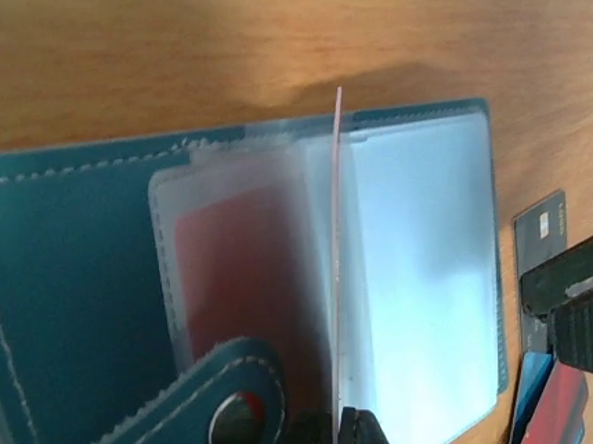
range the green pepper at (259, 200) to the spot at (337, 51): not in view
sleeves (x, y): (426, 267)
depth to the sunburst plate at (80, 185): not in view
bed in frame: NO
card (x, y): (337, 253)
